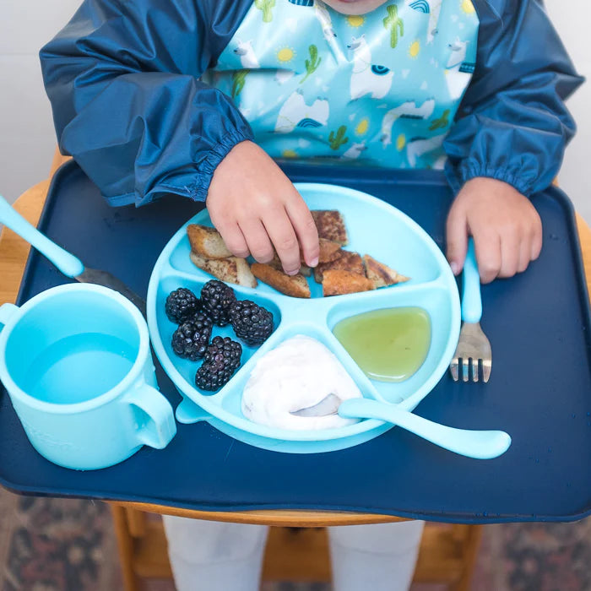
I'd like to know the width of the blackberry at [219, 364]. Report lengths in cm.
Looks like 2.0 centimetres.

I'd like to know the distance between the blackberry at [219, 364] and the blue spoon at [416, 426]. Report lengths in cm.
They're about 12.1 centimetres apart.

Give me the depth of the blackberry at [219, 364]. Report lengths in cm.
Maybe 61.9 centimetres.

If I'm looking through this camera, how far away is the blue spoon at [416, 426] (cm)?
Somewhere near 59.2 centimetres.

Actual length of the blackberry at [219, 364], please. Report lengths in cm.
3.4 centimetres.

